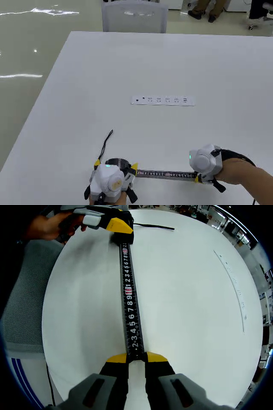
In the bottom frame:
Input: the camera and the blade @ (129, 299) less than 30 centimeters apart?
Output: Yep
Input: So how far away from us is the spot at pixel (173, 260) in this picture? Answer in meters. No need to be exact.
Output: 0.16 meters
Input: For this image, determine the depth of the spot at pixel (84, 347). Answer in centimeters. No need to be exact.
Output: 13 centimeters
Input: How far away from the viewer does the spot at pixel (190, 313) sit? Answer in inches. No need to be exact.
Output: 5 inches
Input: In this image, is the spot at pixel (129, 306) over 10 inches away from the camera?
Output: Nope
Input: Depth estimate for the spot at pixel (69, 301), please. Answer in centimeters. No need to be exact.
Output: 15 centimeters
